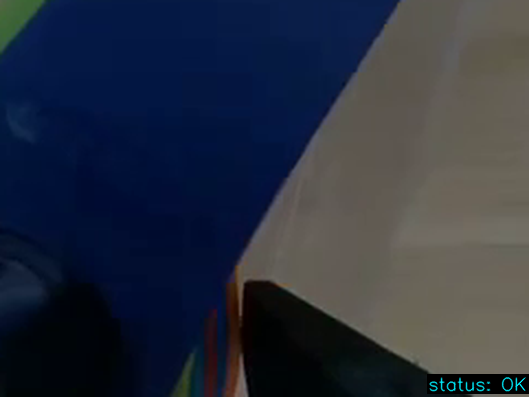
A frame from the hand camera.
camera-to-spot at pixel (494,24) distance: 15.6 cm
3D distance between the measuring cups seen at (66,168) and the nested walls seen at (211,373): 3.8 cm
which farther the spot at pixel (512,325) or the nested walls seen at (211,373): The spot at pixel (512,325)
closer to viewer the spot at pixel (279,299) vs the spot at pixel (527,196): The spot at pixel (279,299)
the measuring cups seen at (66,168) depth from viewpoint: 8.3 cm
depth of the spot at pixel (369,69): 16.0 cm
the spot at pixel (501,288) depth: 18.4 cm
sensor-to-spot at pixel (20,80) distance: 8.1 cm
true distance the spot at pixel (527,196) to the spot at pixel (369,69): 4.6 cm
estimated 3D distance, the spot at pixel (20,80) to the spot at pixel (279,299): 4.5 cm
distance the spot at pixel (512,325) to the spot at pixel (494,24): 7.4 cm
